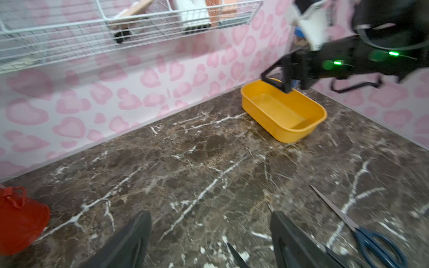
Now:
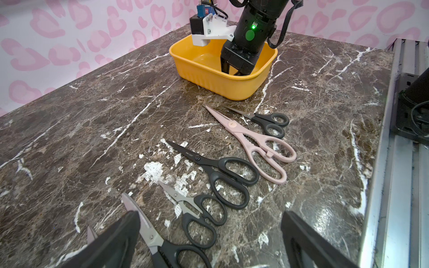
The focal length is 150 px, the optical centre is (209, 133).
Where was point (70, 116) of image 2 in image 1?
[148, 166]
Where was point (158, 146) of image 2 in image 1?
[219, 245]
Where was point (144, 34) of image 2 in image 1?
[219, 85]
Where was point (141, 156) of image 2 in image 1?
[202, 250]
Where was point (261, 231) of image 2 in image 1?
out of view
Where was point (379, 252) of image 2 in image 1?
out of view
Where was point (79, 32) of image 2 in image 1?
[171, 83]
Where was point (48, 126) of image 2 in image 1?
[131, 171]
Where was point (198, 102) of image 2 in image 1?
[264, 199]
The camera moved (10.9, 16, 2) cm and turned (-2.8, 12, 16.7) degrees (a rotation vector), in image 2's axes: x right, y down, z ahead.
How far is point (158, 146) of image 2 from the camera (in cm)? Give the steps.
Same point in image 1: (219, 245)
Lens distortion: small, but non-square pixels can throw off triangulation
Estimated depth ≈ 28.2 cm
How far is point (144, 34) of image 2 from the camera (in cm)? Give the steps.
Same point in image 1: (219, 85)
Lens distortion: small, but non-square pixels can throw off triangulation
Estimated depth ≈ 59.4 cm
